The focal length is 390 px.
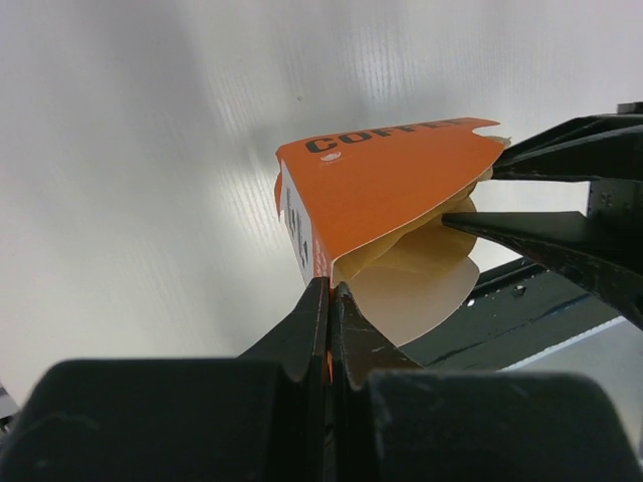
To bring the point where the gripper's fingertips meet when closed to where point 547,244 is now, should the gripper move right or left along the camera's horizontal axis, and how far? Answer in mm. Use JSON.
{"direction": "right", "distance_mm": 102}

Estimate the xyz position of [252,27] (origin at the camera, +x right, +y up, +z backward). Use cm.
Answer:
(-5.3, 15.3, -27.9)

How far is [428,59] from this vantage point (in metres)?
0.326

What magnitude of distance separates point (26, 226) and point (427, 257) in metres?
0.279

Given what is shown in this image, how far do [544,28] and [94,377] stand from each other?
432mm

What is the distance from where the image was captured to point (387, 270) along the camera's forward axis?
0.194 meters

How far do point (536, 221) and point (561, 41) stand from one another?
0.256 metres

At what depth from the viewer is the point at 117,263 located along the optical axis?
0.307 m

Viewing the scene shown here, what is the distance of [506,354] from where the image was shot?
479mm

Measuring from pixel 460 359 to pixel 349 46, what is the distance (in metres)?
0.357

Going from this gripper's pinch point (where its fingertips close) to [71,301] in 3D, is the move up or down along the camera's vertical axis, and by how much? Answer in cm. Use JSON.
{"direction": "down", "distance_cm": 2.8}

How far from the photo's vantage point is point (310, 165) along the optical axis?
0.620ft

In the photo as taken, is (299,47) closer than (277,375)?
No

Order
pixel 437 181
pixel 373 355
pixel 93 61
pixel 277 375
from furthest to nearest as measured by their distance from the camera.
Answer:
pixel 93 61, pixel 437 181, pixel 373 355, pixel 277 375

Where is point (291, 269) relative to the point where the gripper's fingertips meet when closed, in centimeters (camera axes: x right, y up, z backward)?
(-3.2, -0.6, -20.7)

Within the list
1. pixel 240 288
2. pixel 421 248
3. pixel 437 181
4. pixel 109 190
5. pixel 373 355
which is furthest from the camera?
pixel 240 288

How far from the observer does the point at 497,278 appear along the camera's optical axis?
1.437 ft

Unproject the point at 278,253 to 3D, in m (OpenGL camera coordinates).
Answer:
(-0.042, -0.010, -0.347)

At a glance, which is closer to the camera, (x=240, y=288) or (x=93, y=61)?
(x=93, y=61)

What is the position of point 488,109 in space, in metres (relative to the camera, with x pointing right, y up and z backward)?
(0.149, 0.121, -0.359)

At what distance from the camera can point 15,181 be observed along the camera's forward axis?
26.7 centimetres

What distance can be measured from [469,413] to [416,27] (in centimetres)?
34.4

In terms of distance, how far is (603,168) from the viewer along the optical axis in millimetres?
155

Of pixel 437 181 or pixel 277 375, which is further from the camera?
pixel 437 181

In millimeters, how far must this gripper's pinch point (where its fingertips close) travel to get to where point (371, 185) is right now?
51

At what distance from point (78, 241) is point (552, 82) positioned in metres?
0.436

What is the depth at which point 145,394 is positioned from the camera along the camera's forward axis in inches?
1.27
